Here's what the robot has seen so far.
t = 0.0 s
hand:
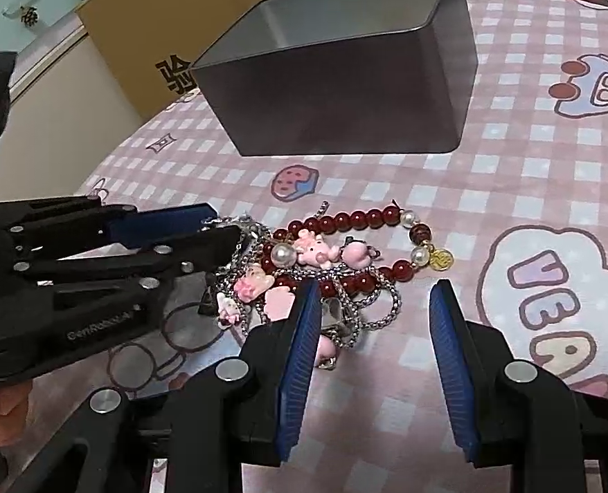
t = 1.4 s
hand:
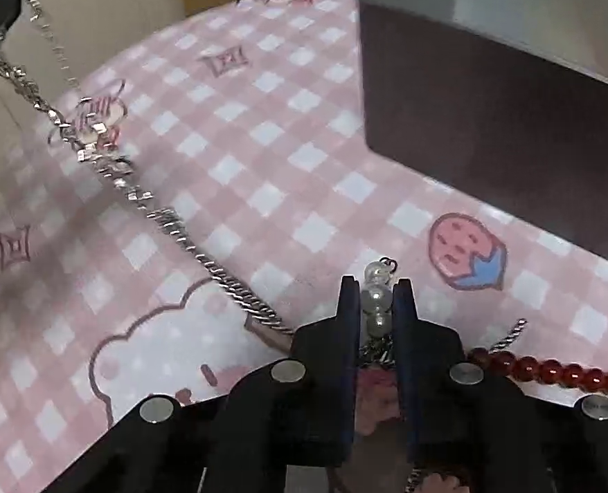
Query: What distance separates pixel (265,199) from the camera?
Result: About 16.0 cm
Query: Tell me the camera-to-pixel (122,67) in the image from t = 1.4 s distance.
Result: About 22.3 cm
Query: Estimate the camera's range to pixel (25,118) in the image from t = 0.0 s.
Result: About 79.0 cm
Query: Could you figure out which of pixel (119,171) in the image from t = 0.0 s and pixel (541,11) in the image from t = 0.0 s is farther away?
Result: Pixel (119,171) in the image from t = 0.0 s
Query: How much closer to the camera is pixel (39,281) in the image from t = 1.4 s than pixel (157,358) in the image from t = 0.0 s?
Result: 3.5 cm
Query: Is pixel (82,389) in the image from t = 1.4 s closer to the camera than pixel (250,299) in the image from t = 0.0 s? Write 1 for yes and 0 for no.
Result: 1
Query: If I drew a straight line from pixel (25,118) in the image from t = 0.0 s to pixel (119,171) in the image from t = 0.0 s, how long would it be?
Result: About 70.0 cm
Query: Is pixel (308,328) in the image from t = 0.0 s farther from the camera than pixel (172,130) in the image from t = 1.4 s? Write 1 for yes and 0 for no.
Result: 0
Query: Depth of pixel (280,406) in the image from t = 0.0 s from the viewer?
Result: About 7.4 cm
